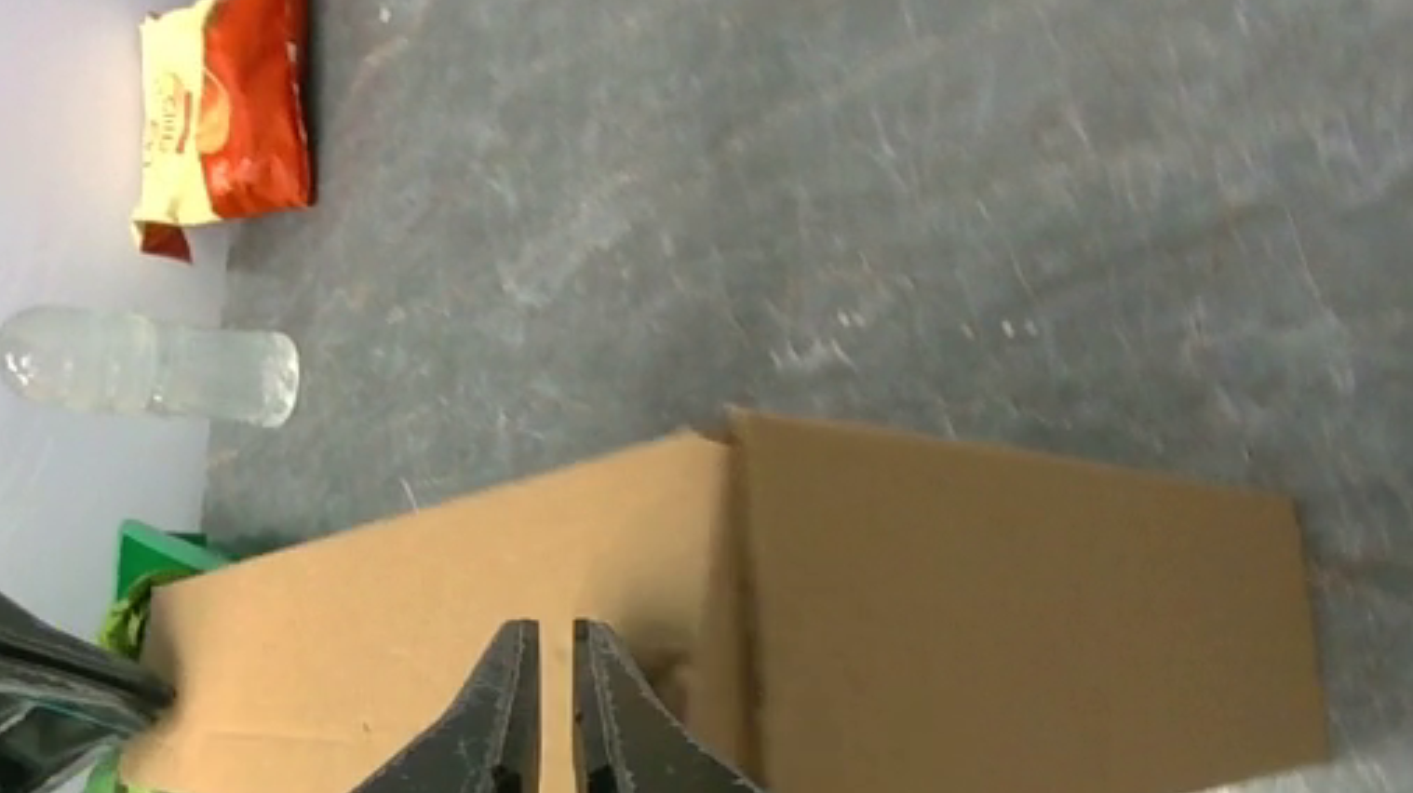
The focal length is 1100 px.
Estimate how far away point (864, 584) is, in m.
0.15
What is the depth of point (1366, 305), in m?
0.24
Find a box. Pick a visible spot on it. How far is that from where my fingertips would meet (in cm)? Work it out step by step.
Where the fingertips would meet: pixel (553, 644), depth ≈ 14.9 cm
Box: pixel (939, 640), depth ≈ 15.9 cm
Ahead = object depth - fingertip depth = 15.9 - 14.9 = 1.0 cm
Right of the fingertips ≈ 5.6 cm
Down from the fingertips ≈ 0.1 cm
Straight-line distance = sqrt(ahead^2 + right^2 + down^2) = sqrt(1.0^2 + 5.6^2 + 0.1^2) = 5.7 cm
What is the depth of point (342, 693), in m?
0.22
